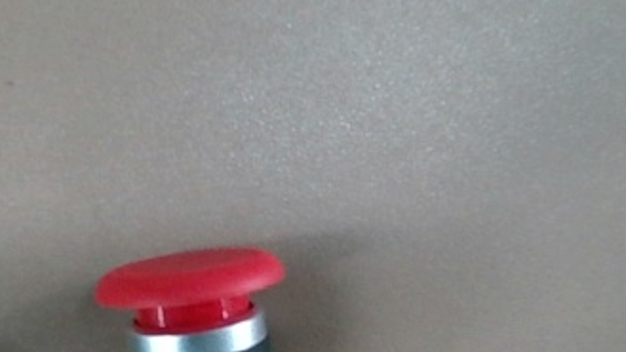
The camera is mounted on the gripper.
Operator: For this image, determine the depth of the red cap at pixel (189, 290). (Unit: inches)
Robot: 5.9
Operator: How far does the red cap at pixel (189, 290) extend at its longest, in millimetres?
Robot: 38
